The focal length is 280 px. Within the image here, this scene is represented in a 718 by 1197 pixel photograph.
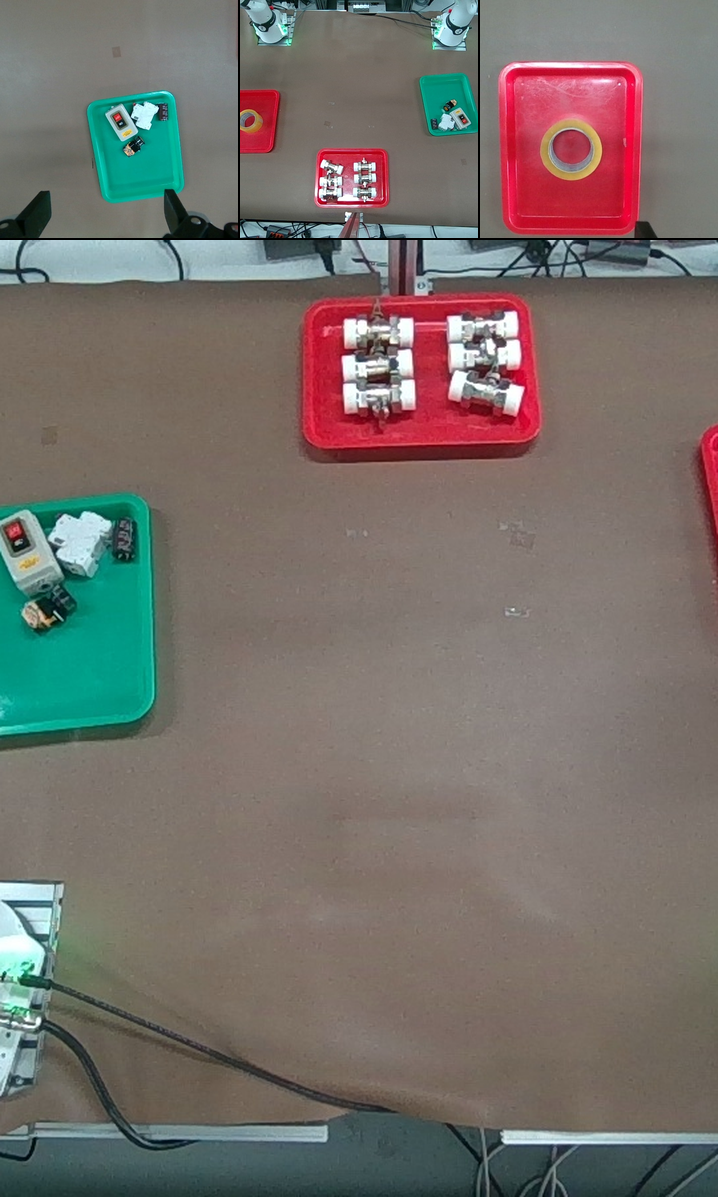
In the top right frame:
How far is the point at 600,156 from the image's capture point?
510 mm

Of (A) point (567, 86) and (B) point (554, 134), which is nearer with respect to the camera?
(B) point (554, 134)

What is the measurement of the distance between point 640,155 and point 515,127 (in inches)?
9.89

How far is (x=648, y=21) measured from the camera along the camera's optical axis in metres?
0.54

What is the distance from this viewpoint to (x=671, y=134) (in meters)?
0.56

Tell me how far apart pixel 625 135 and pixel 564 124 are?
0.424 feet

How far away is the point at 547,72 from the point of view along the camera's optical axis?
52.4cm

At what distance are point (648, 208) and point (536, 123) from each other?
286 mm

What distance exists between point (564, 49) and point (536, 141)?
7.34 inches

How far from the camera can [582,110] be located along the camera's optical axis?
0.54m

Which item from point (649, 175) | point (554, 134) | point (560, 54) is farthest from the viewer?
point (649, 175)

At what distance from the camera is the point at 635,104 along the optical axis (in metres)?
0.53

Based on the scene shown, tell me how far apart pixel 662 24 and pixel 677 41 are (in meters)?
0.04

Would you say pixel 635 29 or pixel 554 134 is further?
pixel 635 29

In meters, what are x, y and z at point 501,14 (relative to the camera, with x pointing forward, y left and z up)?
(0.515, 0.184, 0.198)

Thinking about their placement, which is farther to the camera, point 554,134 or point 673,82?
point 673,82

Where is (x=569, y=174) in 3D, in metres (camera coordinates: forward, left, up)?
(0.504, 0.054, -0.102)

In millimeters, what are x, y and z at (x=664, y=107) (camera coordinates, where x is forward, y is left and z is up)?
(554, -125, 21)

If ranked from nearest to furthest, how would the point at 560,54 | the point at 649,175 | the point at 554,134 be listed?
the point at 554,134 < the point at 560,54 < the point at 649,175

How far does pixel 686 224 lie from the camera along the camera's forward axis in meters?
0.58

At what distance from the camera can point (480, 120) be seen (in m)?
0.53

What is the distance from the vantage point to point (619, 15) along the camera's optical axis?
1.745 feet

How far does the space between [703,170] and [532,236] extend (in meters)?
0.38
